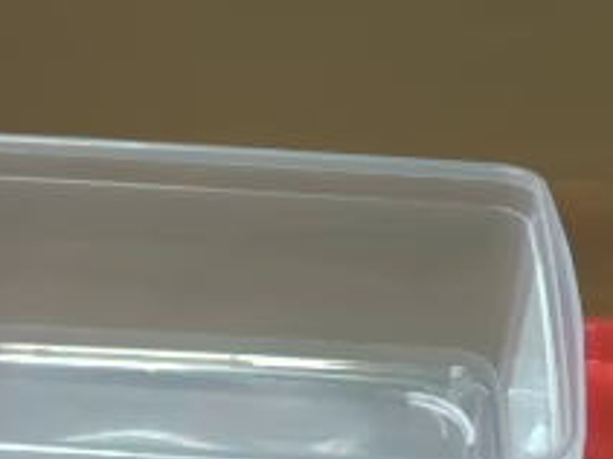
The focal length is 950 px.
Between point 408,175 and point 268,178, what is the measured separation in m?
0.054

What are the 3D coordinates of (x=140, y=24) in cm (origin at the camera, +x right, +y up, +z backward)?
(-9.5, 12.0, -59.6)

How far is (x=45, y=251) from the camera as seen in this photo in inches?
16.01

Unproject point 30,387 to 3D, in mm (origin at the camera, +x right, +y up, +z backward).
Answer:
(-112, -66, -411)

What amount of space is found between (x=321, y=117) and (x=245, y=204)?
23.5cm

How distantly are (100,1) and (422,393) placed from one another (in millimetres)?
329

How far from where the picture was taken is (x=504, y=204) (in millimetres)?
355

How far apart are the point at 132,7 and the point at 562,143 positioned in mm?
274

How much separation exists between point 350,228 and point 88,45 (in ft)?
0.948

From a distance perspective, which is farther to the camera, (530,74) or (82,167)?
(530,74)

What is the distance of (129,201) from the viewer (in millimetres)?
390

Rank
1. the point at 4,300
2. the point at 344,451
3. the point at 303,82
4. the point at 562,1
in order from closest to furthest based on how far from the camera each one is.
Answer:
the point at 344,451 → the point at 4,300 → the point at 562,1 → the point at 303,82

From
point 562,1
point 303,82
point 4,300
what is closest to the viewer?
point 4,300

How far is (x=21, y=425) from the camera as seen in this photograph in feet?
1.272

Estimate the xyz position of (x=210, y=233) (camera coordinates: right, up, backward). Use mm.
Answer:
(-37, -2, -394)

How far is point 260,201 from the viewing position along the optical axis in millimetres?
381

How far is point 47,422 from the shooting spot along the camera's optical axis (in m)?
0.389

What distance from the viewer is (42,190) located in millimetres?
391

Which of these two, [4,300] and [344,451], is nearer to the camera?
[344,451]

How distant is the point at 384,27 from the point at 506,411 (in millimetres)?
299

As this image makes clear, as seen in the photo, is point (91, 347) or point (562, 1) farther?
point (562, 1)

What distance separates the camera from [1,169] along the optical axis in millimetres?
388

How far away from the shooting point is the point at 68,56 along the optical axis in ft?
2.004
